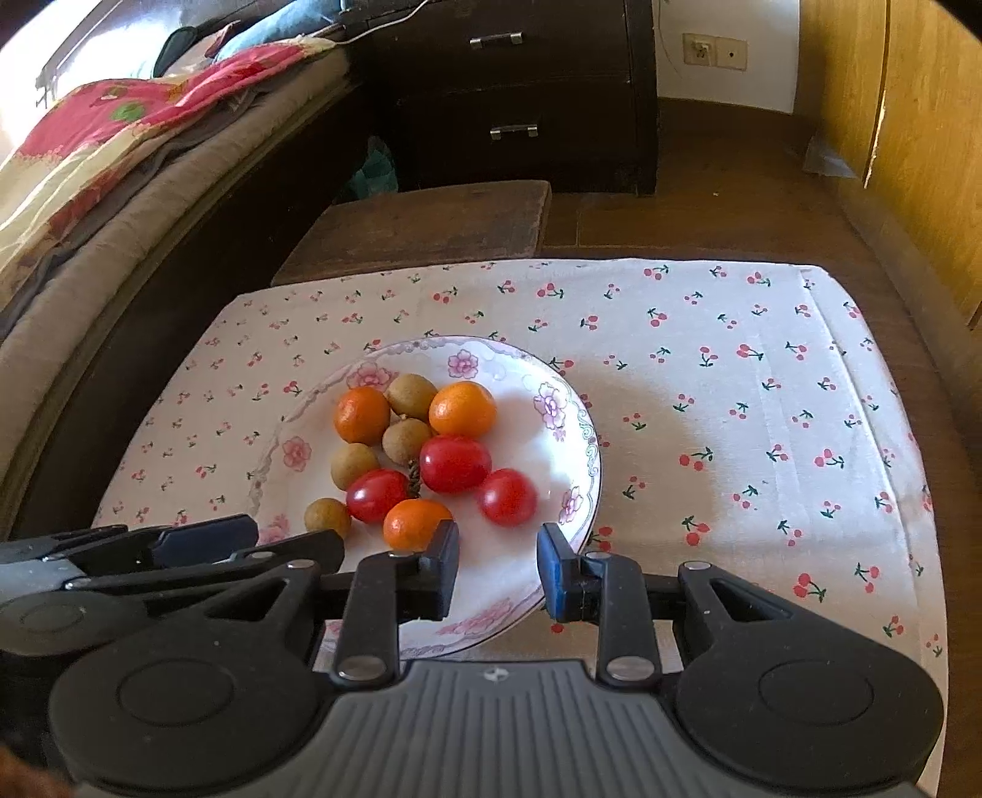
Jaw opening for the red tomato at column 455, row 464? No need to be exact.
4 cm, roughly.
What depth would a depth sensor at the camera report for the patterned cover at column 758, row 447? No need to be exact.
That's 22 cm.
